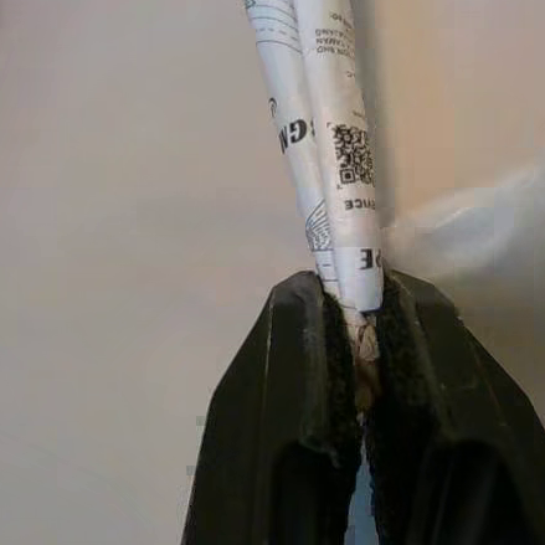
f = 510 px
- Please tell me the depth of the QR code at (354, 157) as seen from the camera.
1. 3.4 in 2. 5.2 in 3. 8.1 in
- 1
